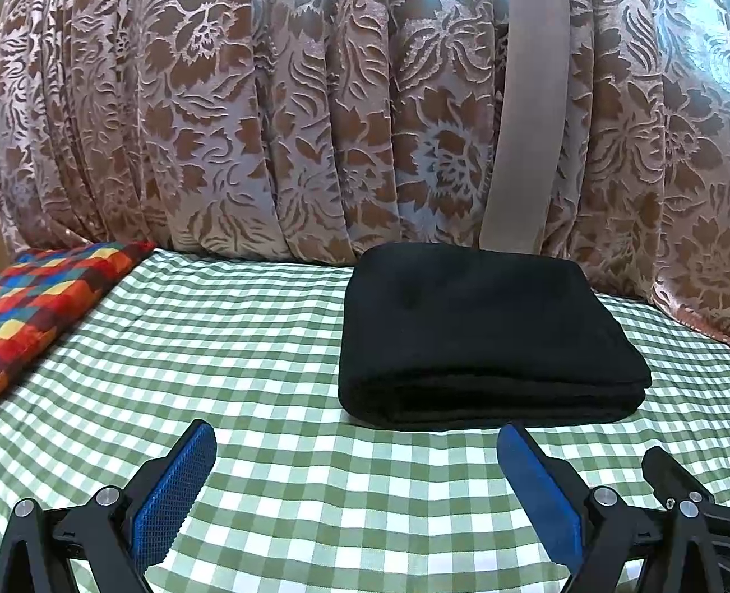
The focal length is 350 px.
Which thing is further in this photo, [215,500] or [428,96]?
[428,96]

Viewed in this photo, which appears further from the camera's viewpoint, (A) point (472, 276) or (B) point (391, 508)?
(A) point (472, 276)

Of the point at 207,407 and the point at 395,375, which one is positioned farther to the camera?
the point at 207,407

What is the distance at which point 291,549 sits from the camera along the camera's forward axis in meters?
0.159

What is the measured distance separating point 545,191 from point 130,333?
0.580m

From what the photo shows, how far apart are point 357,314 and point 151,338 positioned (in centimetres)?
26.4

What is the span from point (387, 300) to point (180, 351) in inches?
9.07

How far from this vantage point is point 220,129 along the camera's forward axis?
0.412 m

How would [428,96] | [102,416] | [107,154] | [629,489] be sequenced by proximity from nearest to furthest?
1. [629,489]
2. [102,416]
3. [428,96]
4. [107,154]

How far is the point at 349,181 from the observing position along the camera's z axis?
17.62 inches

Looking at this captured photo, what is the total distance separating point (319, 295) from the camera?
0.437 meters

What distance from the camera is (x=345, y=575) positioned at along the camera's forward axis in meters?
0.146

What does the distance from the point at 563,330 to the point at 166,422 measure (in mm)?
368

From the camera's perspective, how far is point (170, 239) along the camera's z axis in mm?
555

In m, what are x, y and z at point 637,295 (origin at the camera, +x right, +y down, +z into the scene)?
(0.479, -0.015, 0.470)

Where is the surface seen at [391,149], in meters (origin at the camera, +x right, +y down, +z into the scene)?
(0.033, -0.185, 0.404)

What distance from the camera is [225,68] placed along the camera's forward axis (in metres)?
0.364

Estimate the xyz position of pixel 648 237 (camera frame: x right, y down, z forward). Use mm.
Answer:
(432, -102, 390)

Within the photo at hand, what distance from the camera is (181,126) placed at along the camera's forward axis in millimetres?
404

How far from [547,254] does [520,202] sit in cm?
10.3

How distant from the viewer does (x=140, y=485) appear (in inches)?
2.55

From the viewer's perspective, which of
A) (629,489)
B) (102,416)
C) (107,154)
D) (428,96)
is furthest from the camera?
(107,154)

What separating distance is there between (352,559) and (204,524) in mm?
98
